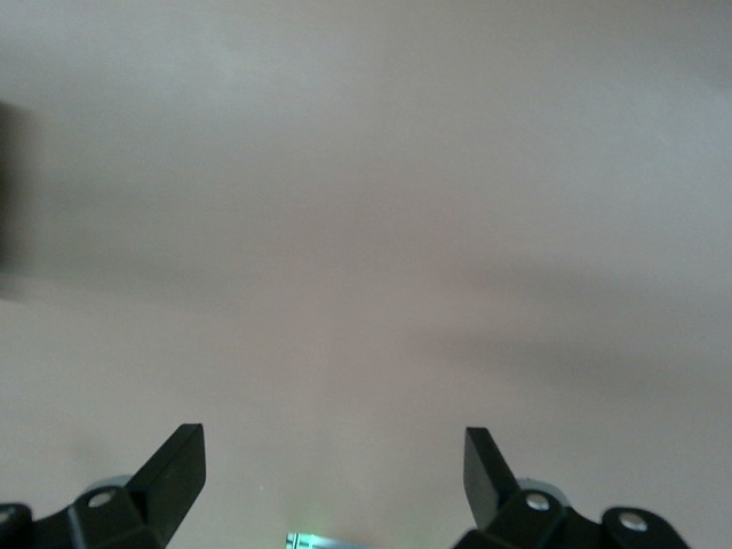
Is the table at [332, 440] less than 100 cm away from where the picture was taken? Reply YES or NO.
YES.
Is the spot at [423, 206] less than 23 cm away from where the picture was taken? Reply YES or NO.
NO.
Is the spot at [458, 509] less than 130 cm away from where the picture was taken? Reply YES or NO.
YES.
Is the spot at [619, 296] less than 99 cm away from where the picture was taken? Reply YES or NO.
YES.
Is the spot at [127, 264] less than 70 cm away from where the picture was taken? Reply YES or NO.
YES.
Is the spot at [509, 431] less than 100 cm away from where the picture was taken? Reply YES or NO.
YES.
